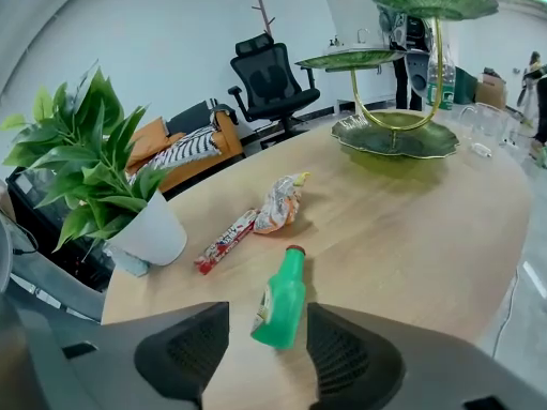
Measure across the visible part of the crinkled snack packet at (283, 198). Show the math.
Real size: about 8.2 cm
Opposite edges: (269, 232), (295, 173)
Size in the image = sqrt((295 - 269)^2 + (232 - 173)^2) = 64 px
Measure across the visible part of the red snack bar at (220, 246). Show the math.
Real size: about 11.3 cm
Opposite edges: (198, 269), (257, 212)
Size in the image = sqrt((257 - 198)^2 + (269 - 212)^2) = 82 px
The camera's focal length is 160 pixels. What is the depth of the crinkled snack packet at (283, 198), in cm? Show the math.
Depth = focal length * real size / size in the image = 160 * 8.2 / 64 = 20.5 cm
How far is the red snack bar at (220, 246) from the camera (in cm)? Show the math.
Depth = focal length * real size / size in the image = 160 * 11.3 / 82 = 22.0 cm
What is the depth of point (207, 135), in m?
1.197
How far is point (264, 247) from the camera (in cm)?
20.4
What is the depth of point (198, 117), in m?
1.424
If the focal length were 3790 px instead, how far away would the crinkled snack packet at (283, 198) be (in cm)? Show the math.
Depth = focal length * real size / size in the image = 3790 * 8.2 / 64 = 485.6 cm
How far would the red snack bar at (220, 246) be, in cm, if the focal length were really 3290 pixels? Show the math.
Depth = focal length * real size / size in the image = 3290 * 11.3 / 82 = 453.4 cm
